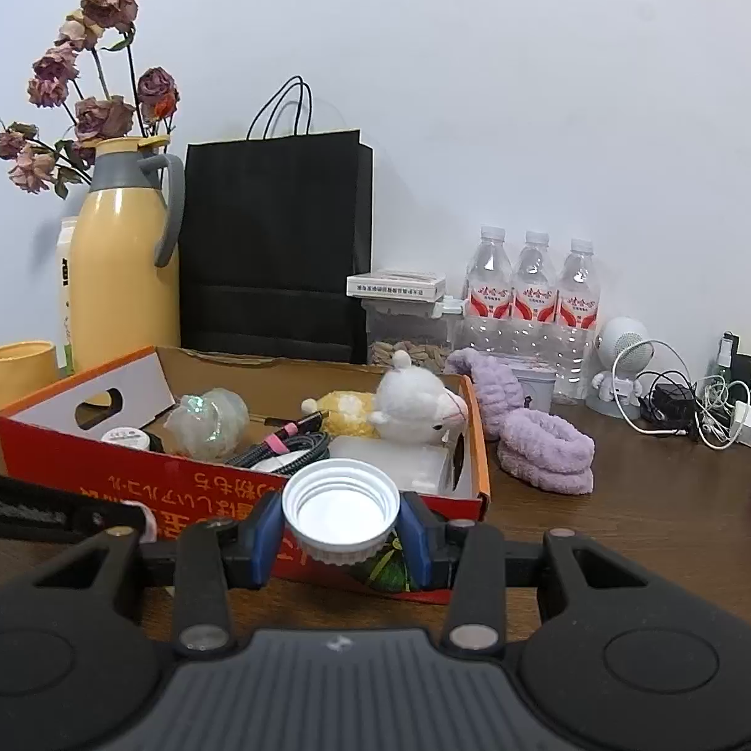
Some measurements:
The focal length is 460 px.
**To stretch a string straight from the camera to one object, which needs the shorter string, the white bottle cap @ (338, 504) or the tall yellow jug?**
The white bottle cap.

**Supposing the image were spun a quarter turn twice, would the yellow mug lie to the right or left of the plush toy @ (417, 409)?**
Right.

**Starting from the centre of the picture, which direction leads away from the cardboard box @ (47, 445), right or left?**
Right.

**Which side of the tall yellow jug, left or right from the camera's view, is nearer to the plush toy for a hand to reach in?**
Right.

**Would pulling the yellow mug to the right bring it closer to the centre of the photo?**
Yes.

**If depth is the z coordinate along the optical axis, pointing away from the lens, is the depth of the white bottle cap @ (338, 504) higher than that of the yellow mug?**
No.

